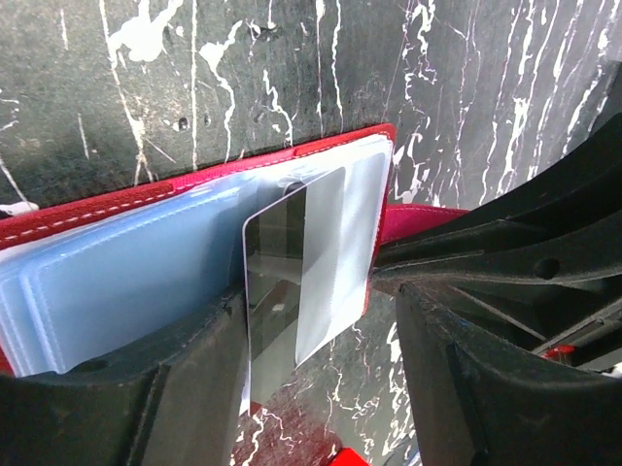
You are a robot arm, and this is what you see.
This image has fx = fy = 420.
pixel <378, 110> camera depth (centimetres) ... 17
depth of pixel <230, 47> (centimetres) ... 11
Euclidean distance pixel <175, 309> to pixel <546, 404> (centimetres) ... 11
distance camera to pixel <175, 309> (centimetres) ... 13
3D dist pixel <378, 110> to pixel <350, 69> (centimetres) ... 3
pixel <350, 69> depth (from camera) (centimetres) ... 15
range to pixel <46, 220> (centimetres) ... 10
